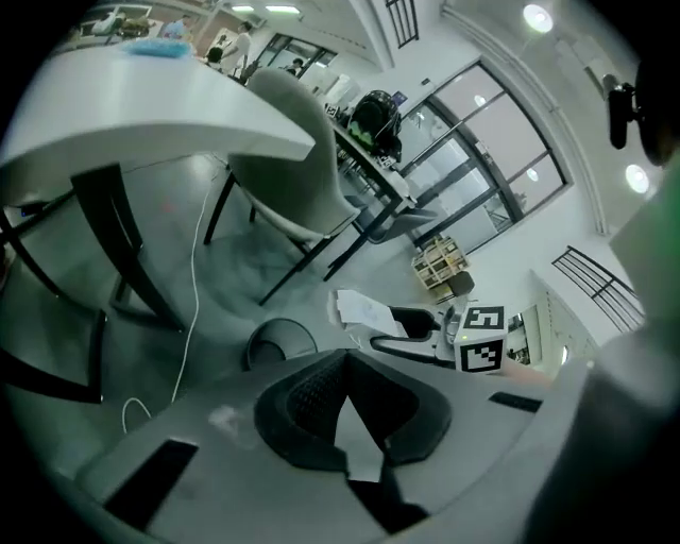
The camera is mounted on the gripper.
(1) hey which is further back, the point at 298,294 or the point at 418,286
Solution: The point at 418,286
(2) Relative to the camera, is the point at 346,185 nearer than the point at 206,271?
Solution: No
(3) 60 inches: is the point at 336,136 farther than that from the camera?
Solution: No
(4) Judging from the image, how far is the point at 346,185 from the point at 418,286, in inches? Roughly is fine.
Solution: 86 inches
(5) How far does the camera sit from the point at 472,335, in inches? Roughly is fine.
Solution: 6 inches
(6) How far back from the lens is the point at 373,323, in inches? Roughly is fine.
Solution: 9 inches
